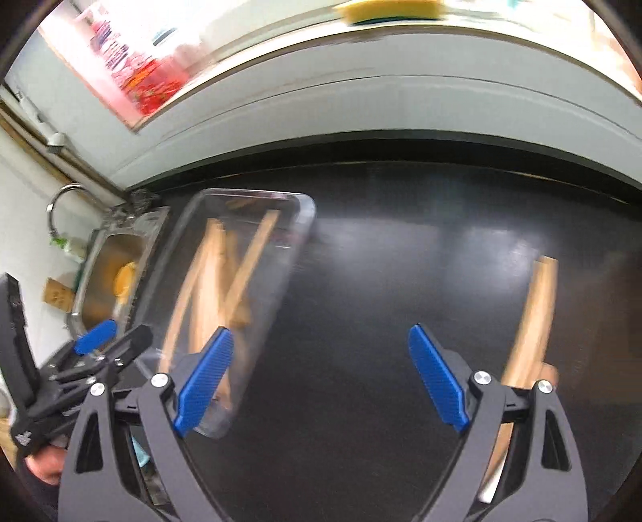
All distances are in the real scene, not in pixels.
What distance separates pixel [264, 120] from pixel [436, 422]?
Answer:
They're about 39.9 cm apart.
Which is the more distant of pixel [412, 437] and pixel [264, 120]?
Answer:
The farther one is pixel [264, 120].
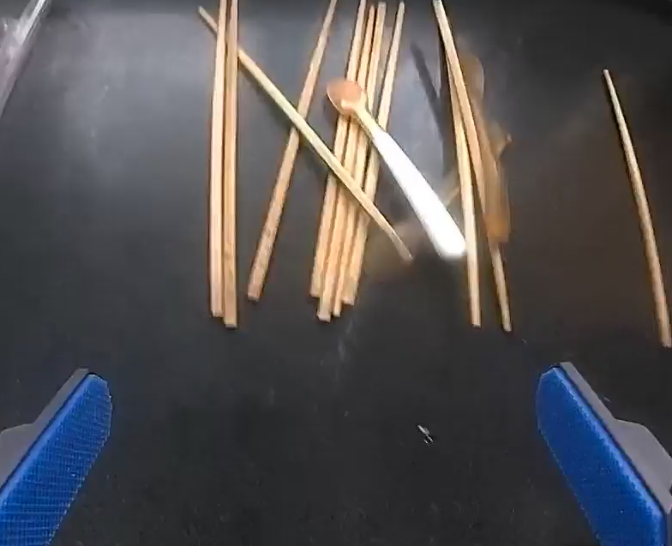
What distance separates pixel [191, 190] from pixel [658, 477]?
Answer:
They're about 28.7 cm apart.
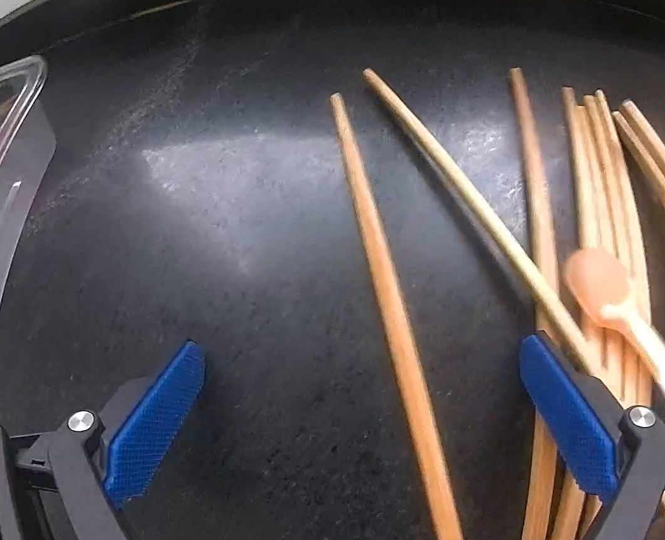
What distance separates pixel [596, 63] from pixel [406, 466]?
Answer:
They're about 21.0 cm apart.
